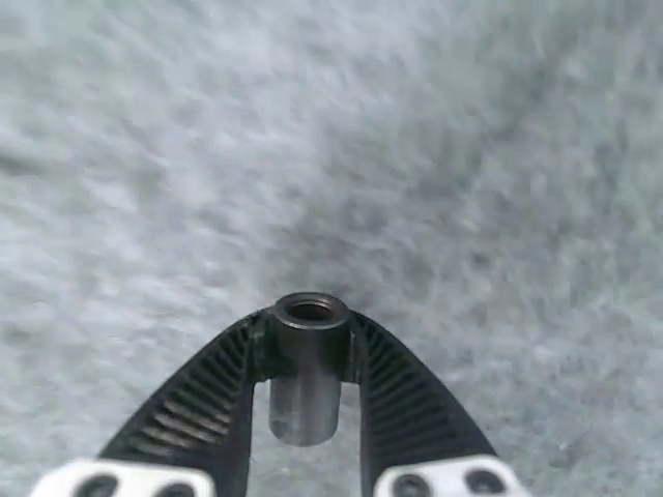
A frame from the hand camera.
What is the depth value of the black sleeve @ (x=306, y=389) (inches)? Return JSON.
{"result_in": 4.5}
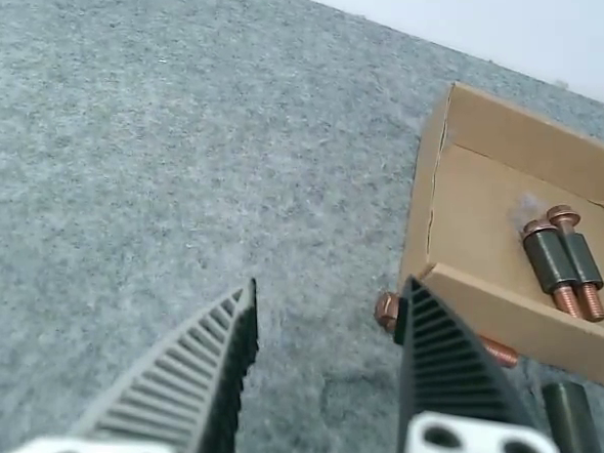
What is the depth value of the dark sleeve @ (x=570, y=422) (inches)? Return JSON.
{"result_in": 8.1}
